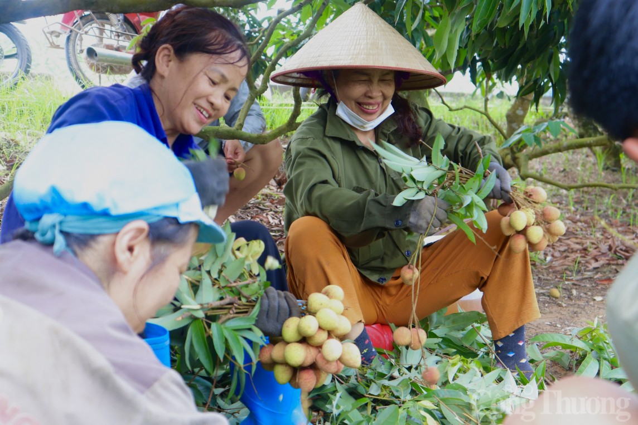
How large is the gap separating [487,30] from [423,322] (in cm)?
126

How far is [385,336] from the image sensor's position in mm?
2369

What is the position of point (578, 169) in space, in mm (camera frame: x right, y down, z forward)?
(2527, -423, 5918)

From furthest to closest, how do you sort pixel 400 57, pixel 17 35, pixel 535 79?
pixel 17 35, pixel 535 79, pixel 400 57

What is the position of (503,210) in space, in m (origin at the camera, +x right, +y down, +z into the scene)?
(0.68, -0.01, 2.25)

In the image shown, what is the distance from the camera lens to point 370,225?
2.06m

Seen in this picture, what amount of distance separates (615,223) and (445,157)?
3.19 meters

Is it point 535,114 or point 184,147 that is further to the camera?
point 535,114

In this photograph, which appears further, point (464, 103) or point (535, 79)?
point (464, 103)

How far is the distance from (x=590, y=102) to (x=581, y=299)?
2773mm

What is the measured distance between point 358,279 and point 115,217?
4.81ft

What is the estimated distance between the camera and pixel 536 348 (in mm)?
2516

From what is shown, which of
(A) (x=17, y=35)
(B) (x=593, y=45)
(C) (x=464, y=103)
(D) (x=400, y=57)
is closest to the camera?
(B) (x=593, y=45)

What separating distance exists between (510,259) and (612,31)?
1507 millimetres

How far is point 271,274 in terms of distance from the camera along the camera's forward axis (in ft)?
6.77

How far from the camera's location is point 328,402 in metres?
1.95

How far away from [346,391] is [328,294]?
44cm

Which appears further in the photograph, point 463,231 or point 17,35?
point 17,35

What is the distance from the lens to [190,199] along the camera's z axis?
1059 mm

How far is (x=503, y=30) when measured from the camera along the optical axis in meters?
2.58

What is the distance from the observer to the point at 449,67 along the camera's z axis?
3.21 metres

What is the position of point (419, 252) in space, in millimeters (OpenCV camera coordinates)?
(372, 148, 2246)

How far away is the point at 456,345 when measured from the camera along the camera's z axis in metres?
2.50
